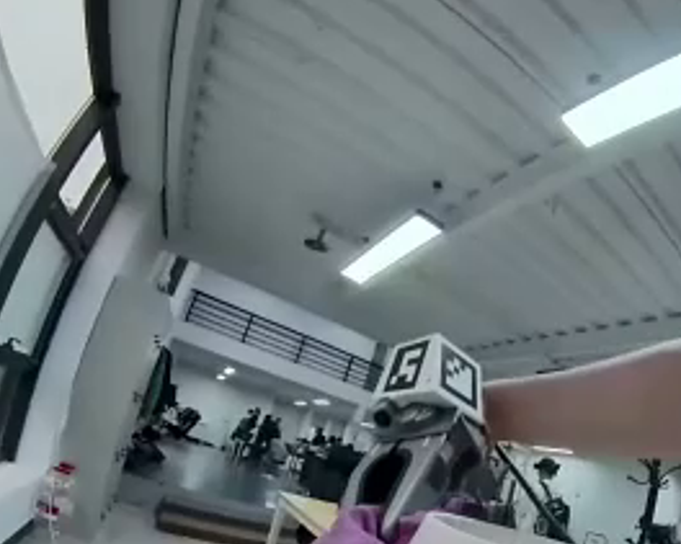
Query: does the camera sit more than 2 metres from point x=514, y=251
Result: Yes
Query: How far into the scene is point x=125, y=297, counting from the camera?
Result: It's about 277.5 centimetres away.
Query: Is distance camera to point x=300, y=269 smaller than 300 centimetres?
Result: No
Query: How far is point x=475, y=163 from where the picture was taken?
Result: Roughly 230.5 centimetres from the viewpoint.
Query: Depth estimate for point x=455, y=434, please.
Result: The camera is 28.7 centimetres from point x=455, y=434.
